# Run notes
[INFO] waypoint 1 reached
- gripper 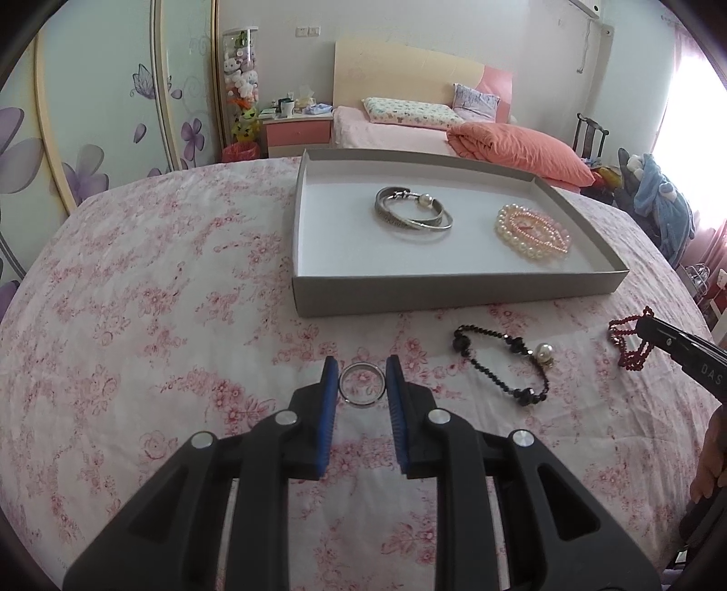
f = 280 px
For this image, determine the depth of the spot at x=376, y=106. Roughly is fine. approx. 59 inches
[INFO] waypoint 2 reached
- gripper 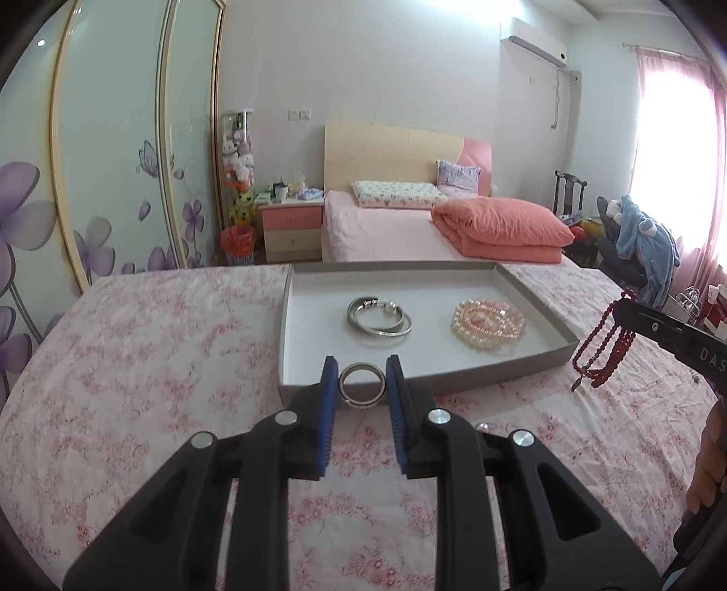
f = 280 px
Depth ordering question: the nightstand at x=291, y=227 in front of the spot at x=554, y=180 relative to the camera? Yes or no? yes
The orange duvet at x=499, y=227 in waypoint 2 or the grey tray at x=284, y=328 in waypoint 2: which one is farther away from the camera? the orange duvet
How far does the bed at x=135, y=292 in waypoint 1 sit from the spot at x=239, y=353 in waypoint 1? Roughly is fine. approx. 5 inches
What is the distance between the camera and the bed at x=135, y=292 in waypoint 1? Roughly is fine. approx. 7 inches
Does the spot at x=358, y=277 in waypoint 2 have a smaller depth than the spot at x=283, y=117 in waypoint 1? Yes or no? yes
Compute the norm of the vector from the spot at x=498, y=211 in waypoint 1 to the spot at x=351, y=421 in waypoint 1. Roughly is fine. approx. 10 inches
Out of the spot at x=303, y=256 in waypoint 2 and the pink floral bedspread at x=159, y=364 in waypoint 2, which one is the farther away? the spot at x=303, y=256 in waypoint 2
